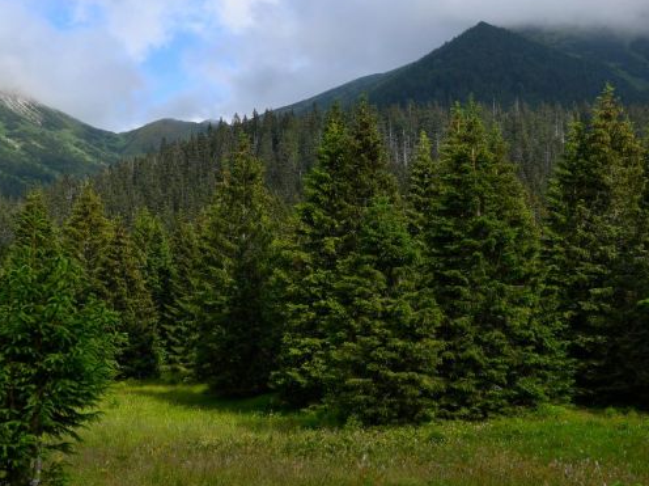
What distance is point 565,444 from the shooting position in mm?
15706

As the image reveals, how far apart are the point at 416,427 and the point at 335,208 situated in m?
12.8

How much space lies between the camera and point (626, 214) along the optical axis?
1182 inches

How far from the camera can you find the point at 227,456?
1511 centimetres

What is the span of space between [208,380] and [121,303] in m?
14.1

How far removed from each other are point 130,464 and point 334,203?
18.5 meters

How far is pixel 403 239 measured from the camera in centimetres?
2341

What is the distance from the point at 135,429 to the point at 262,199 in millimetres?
18263

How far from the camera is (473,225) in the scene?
2513cm

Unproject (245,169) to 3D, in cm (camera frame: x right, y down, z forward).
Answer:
(-519, -482, 3925)

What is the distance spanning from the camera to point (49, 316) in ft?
19.2

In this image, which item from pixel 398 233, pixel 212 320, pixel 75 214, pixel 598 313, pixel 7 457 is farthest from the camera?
pixel 75 214

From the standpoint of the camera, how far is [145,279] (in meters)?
59.7

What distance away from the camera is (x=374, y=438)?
18.0 metres

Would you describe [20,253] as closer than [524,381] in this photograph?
Yes

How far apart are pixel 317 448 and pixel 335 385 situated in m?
8.12

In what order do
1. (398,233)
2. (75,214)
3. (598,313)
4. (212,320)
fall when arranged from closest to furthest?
(398,233) < (598,313) < (212,320) < (75,214)

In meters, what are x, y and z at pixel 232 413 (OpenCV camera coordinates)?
(-4.71, 8.66, 30.97)

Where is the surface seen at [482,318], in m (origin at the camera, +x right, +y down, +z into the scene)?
(6.59, 3.16, 25.32)

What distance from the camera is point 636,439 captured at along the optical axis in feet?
51.9

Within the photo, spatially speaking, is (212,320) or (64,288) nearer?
(64,288)

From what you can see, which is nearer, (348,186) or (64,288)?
(64,288)

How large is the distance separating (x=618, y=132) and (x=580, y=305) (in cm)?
1118
